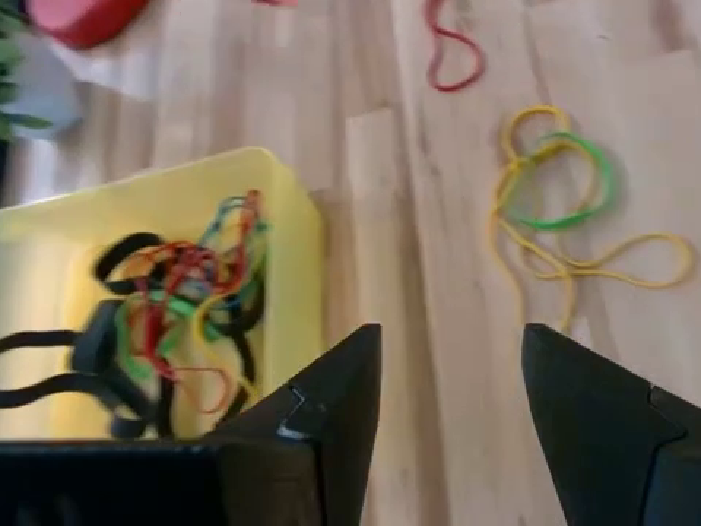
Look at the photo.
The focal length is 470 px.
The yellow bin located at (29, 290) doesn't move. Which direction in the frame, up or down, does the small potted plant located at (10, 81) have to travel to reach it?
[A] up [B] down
B
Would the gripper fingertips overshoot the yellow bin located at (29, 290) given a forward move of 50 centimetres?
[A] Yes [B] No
A
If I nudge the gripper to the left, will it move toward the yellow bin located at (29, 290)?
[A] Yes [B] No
A
